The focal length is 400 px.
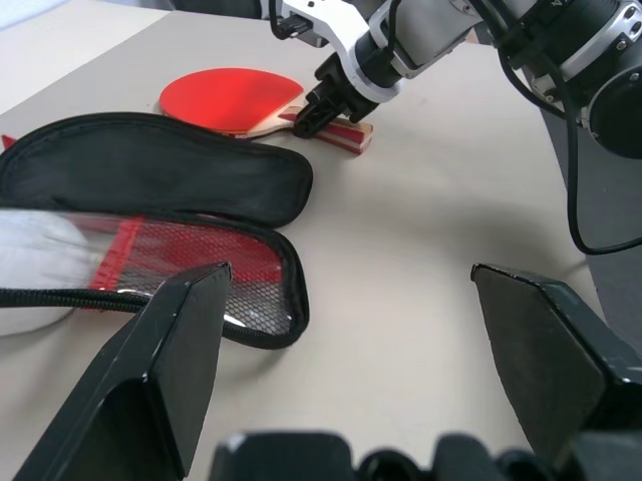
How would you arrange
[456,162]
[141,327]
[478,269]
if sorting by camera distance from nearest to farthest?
[141,327] → [478,269] → [456,162]

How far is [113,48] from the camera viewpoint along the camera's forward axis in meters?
0.55

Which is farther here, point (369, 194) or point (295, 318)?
point (369, 194)

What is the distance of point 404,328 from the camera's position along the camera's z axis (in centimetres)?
25.1

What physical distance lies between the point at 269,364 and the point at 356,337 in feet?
0.18

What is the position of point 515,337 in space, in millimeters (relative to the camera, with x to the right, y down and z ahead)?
(41, 20, 83)

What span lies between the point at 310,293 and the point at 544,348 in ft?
0.67

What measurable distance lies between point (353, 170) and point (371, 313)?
0.515 ft

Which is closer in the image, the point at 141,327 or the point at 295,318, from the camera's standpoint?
the point at 141,327

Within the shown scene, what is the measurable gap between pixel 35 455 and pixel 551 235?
0.34 meters

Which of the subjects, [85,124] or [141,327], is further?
[85,124]

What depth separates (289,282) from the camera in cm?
27.1

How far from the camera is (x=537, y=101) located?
0.928 feet

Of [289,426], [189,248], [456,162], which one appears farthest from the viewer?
[456,162]

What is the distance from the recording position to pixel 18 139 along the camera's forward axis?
36.6cm

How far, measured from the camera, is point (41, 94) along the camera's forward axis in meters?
0.45

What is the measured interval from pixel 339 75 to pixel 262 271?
0.599ft

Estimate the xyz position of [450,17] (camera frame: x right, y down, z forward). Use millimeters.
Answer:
(88, -153, 265)

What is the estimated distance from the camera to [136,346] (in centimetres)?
6.3

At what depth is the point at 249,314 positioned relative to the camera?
9.84 inches

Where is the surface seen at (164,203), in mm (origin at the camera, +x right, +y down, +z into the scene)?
(-127, -31, 319)

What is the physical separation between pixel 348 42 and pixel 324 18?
26 mm

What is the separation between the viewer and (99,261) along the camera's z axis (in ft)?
0.79
